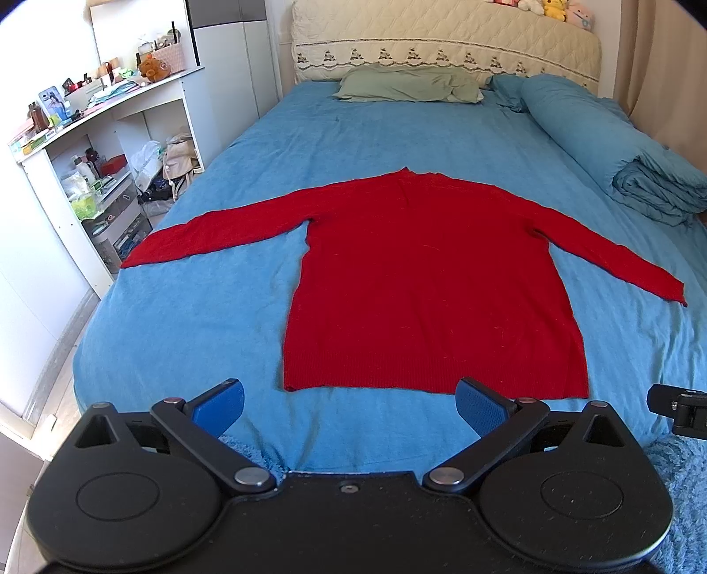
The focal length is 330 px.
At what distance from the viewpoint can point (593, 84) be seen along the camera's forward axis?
117.2 centimetres

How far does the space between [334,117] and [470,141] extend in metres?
0.503

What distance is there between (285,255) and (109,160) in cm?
108.2

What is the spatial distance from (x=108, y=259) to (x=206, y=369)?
0.975 metres

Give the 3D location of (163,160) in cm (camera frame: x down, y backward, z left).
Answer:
(-55.9, -101.2, 71.9)

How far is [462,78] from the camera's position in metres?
1.183

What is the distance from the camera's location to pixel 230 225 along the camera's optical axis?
0.605 metres

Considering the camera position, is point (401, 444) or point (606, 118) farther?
point (606, 118)

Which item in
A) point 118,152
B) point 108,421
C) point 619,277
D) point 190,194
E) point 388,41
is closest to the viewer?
point 108,421

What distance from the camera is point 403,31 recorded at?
1.281 m

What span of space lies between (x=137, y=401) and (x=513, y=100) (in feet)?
5.493

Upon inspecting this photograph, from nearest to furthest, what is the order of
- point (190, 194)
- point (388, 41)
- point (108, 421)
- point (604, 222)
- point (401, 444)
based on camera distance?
point (108, 421) < point (401, 444) < point (604, 222) < point (190, 194) < point (388, 41)

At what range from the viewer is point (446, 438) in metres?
0.327

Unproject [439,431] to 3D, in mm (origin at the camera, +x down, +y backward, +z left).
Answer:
(133, -332, -93)

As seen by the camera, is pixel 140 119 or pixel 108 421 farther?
pixel 140 119

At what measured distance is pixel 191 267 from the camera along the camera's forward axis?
53.9 centimetres

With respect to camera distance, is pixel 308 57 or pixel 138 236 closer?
pixel 138 236

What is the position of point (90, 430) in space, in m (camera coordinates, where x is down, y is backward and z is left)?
(0.036, -0.068, 0.077)

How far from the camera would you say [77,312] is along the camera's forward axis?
0.959m

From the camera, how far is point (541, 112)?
3.039ft

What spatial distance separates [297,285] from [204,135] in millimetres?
935

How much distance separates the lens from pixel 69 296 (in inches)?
36.14

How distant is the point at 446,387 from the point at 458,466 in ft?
1.036
